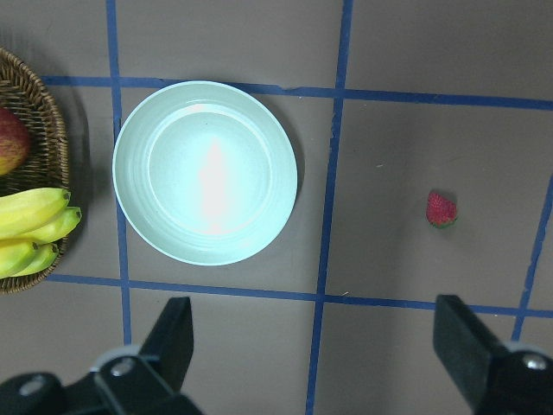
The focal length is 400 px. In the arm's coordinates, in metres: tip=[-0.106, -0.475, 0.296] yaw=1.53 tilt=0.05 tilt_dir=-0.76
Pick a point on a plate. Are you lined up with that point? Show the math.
Plate: at (206, 172)
Where the gripper would land: (308, 176)
Offset right in the image ≈ -0.112 m
Offset up in the image ≈ 0.006 m
Image right, in the arm's axes = (cos(yaw), sin(yaw)) = (cos(1.53), sin(1.53)) = (0.041, 0.999)
Image up, in the arm's axes = (-sin(yaw), cos(yaw)) = (-0.999, 0.041)
Move = offset right * image right + offset up * image up = -0.112 * (0.041, 0.999) + 0.006 * (-0.999, 0.041) = (-0.011, -0.112) m
Goal = tip + move = (-0.106, -0.475) + (-0.011, -0.112) = (-0.117, -0.587) m
Distance to move = sqrt((-0.011)^2 + (-0.112)^2) = 0.113 m
Lined up (within 0.02 m)? 0.113 >= 0.02, so no
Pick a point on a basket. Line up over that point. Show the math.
Basket: at (23, 94)
Where the gripper would land: (308, 176)
Offset right in the image ≈ -0.305 m
Offset up in the image ≈ 0.093 m
Image right, in the arm's axes = (cos(yaw), sin(yaw)) = (cos(1.53), sin(1.53)) = (0.041, 0.999)
Image up, in the arm's axes = (-sin(yaw), cos(yaw)) = (-0.999, 0.041)
Move = offset right * image right + offset up * image up = -0.305 * (0.041, 0.999) + 0.093 * (-0.999, 0.041) = (-0.105, -0.301) m
Goal = tip + move = (-0.106, -0.475) + (-0.105, -0.301) = (-0.211, -0.776) m
Distance to move = sqrt((-0.105)^2 + (-0.301)^2) = 0.319 m
Lined up before moving (within 0.02 m)? 0.319 >= 0.02, so no
